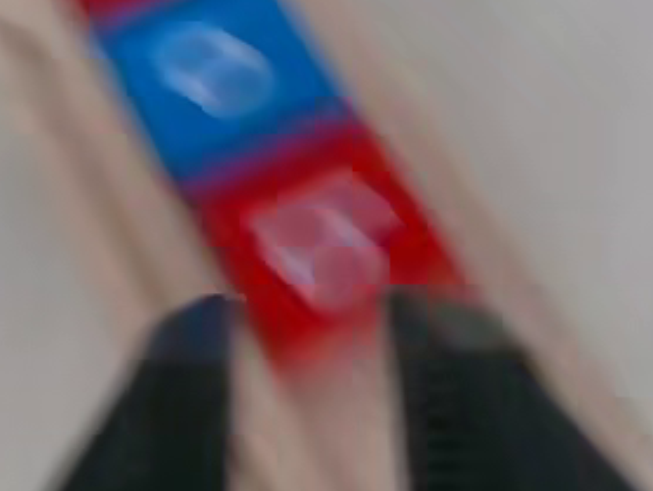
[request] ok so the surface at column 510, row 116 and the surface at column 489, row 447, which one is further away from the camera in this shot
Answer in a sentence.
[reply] That would be the surface at column 510, row 116.
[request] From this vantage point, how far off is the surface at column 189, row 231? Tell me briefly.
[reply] Maybe 0.141m.
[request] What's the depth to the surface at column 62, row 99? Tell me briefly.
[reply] 0.164m or so.
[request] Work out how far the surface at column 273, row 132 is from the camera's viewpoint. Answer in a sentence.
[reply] It's 0.146m away.
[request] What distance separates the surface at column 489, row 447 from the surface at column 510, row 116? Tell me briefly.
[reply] Somewhere around 0.103m.
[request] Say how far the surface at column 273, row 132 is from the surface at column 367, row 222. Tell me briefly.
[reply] About 0.021m apart.
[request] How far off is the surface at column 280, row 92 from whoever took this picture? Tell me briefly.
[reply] Approximately 0.149m.
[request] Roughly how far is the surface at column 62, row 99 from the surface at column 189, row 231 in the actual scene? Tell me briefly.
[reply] Best guess: 0.042m.
